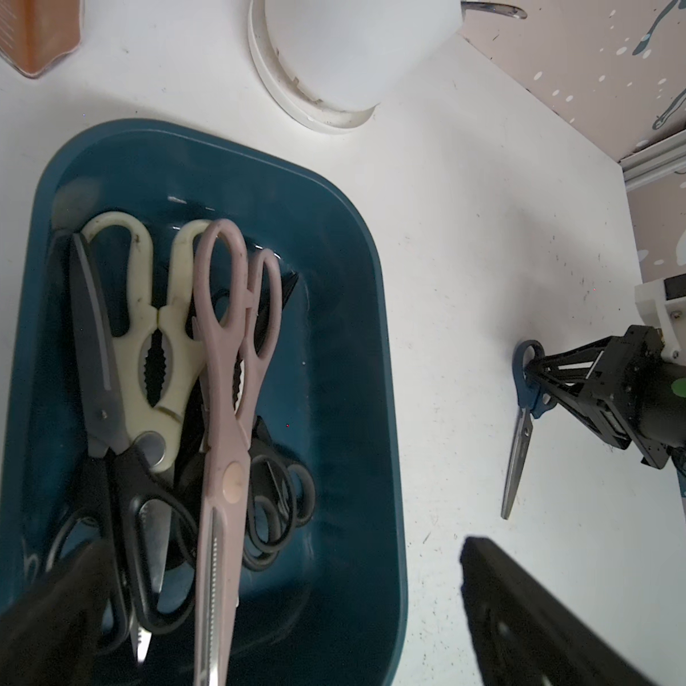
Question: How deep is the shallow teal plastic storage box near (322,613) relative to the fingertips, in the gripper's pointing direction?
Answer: about 61 mm

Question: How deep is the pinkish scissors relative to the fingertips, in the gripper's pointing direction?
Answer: about 101 mm

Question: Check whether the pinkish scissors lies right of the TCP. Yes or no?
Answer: no

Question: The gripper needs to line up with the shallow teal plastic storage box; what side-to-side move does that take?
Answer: right: 19 mm

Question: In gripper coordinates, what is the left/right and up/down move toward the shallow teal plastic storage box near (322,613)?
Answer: right: 19 mm / down: 134 mm

